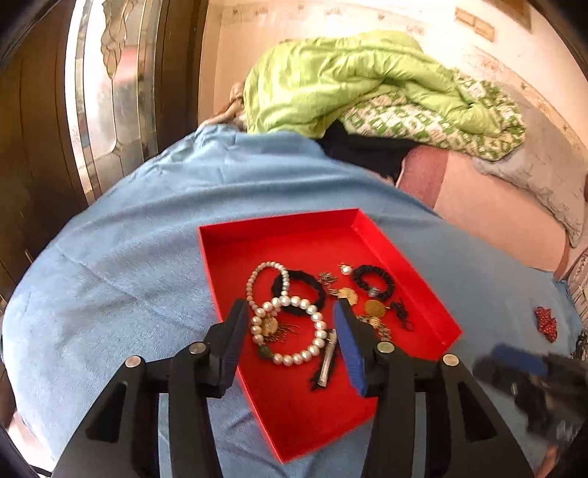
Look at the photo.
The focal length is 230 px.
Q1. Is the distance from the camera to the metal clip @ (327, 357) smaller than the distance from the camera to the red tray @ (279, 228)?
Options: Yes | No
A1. Yes

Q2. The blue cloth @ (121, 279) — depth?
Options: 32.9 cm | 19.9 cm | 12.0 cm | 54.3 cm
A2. 19.9 cm

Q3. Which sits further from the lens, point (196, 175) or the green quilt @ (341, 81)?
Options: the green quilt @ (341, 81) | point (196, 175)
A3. the green quilt @ (341, 81)

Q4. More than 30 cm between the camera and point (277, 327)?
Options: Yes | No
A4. No

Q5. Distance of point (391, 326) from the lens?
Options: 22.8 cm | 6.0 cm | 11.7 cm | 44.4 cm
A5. 22.8 cm

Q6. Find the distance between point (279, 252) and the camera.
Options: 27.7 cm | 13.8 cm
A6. 27.7 cm

